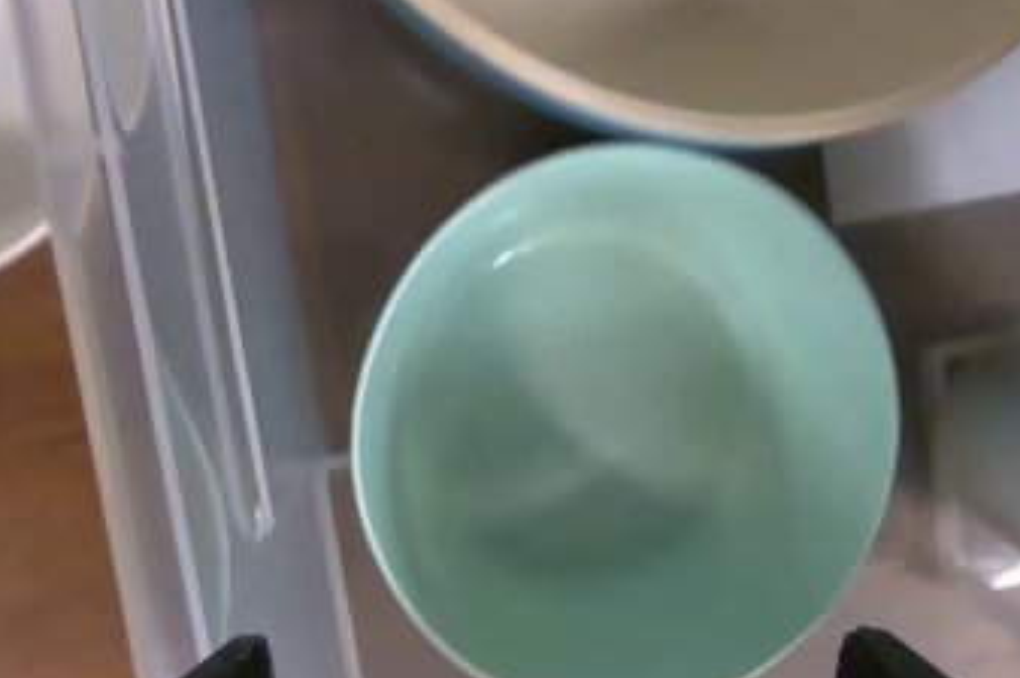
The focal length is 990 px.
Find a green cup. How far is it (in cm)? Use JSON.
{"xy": [621, 422], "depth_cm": 25.3}
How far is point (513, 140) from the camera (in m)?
0.252
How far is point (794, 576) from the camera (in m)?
0.223
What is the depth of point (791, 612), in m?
0.217
